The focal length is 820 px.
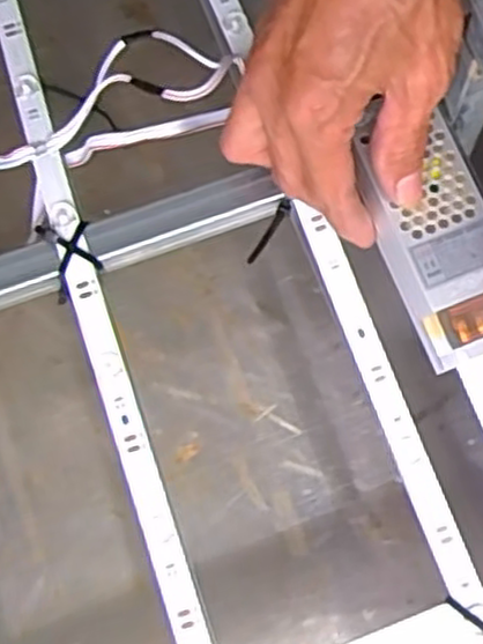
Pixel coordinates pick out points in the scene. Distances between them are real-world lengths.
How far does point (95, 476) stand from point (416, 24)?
1.011 ft

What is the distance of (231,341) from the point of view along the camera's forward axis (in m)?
0.50

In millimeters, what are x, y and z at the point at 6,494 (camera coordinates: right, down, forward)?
(-134, 99, 480)

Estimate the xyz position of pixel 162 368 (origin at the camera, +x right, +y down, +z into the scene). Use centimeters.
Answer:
(-4.7, 2.8, 49.3)

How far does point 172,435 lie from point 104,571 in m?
0.08

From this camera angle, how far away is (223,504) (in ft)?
1.53

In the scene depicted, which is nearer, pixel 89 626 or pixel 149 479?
pixel 149 479

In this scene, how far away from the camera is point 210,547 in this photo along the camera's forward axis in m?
0.46

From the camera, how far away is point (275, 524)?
462 millimetres

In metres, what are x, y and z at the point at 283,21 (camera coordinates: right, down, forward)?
(0.016, -0.113, 0.307)

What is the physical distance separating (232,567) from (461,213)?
0.765 ft

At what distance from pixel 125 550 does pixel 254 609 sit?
7.9 cm

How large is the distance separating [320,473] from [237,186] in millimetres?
176

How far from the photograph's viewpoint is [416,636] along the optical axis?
346 mm

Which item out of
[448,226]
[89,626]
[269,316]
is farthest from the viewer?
[269,316]

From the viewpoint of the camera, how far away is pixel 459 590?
0.35m

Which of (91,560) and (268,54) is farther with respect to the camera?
(91,560)

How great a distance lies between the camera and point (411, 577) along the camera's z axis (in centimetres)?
45.0

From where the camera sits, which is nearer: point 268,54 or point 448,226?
point 268,54

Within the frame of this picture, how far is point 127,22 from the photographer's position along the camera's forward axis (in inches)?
22.08

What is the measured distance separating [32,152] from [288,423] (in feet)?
0.67

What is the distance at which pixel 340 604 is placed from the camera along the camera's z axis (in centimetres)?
45.0

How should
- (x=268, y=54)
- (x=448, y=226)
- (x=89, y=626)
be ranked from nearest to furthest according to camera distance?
(x=268, y=54)
(x=448, y=226)
(x=89, y=626)
